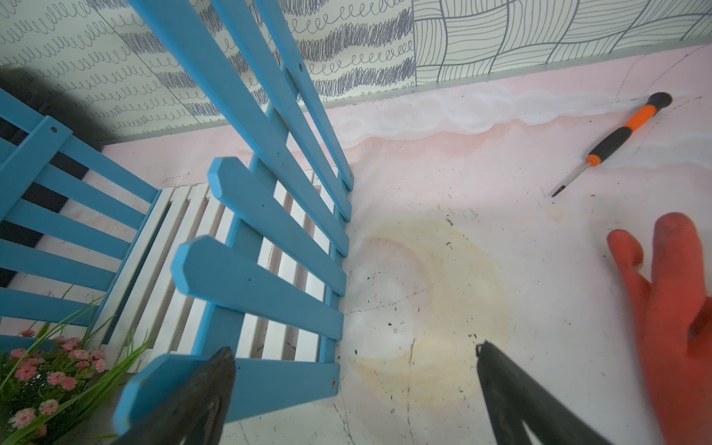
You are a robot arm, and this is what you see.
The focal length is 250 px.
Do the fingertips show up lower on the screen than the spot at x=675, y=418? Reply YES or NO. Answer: NO.
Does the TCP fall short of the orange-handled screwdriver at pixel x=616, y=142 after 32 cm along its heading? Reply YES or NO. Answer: NO.
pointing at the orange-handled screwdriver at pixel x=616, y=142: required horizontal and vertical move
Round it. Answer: 24 cm to the right and 4 cm up.
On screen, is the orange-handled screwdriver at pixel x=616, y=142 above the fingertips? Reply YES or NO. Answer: YES.
